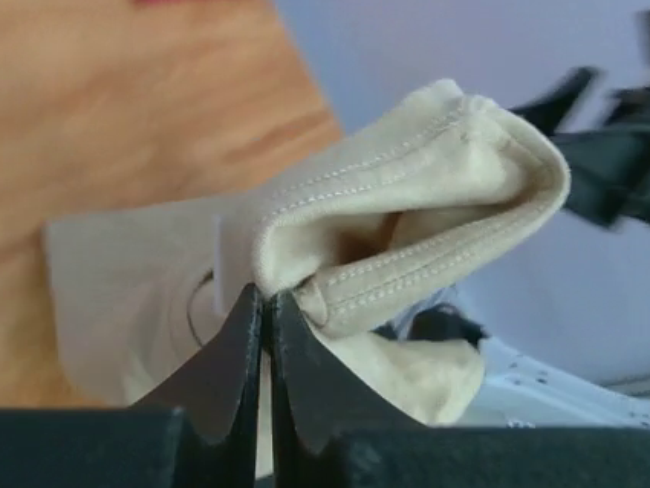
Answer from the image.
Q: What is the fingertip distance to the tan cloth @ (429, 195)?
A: Approx. 2.2 in
